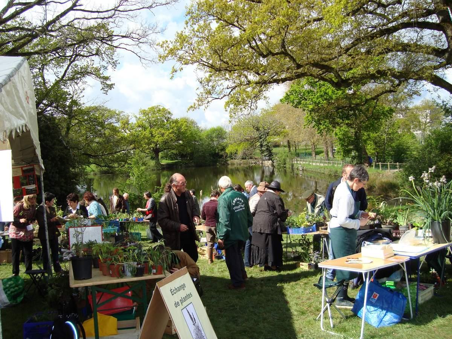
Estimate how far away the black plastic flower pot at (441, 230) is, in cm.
488.7
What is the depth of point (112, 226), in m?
7.875
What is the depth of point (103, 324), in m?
4.027
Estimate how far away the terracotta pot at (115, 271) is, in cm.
385.7
